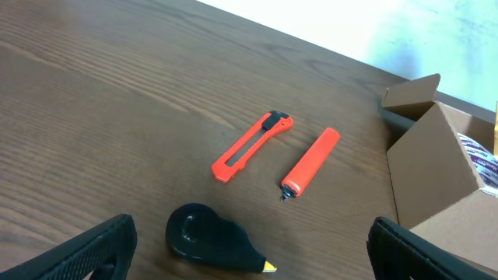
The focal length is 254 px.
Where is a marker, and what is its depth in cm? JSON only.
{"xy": [310, 160], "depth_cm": 27.0}
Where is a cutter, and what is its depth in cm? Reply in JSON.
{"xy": [250, 146], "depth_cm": 29.4}
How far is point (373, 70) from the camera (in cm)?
56.2
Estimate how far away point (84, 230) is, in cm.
19.8
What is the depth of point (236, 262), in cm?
20.1
